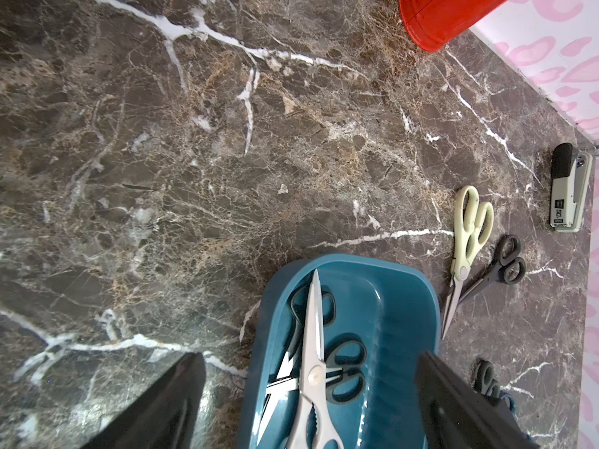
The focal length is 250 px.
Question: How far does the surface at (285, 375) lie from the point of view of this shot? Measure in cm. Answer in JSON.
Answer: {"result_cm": 22.6}

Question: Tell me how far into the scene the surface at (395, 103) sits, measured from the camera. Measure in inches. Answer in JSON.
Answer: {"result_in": 11.5}

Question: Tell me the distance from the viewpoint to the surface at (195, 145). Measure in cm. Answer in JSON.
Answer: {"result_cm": 20.2}

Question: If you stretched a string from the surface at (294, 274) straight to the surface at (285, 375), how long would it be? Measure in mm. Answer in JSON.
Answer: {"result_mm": 111}

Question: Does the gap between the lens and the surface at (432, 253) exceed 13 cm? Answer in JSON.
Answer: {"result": true}

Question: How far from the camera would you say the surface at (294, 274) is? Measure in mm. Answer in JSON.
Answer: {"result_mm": 170}

